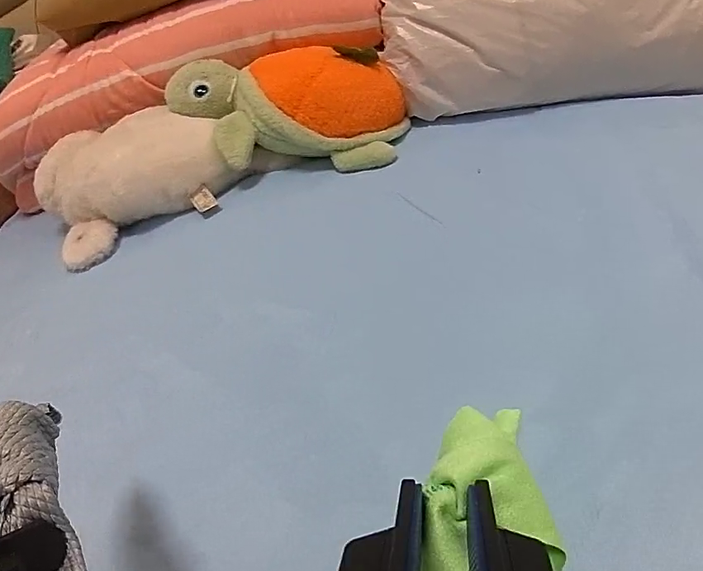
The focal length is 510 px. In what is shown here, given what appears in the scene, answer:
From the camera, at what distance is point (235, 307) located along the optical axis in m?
0.371

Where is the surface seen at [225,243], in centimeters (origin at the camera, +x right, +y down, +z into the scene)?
(-11.1, -3.9, 44.0)

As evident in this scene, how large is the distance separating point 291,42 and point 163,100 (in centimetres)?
16.3

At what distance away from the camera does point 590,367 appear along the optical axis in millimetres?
257

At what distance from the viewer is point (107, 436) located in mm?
311

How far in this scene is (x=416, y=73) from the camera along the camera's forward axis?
486mm

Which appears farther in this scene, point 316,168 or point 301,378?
point 316,168

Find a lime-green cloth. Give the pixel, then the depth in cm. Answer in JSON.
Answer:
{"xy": [517, 509], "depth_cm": 11.1}

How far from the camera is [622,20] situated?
42.7cm

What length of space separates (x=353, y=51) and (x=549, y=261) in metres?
0.294

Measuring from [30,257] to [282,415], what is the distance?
49.7 cm

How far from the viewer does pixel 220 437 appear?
0.286 meters

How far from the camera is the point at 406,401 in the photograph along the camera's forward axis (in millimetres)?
273

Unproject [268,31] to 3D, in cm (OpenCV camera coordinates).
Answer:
(-10.1, -28.2, 51.2)

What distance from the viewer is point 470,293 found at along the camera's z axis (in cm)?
32.2

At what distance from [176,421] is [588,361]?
253 mm

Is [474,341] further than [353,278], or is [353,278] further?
[353,278]

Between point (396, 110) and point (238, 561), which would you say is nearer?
point (238, 561)
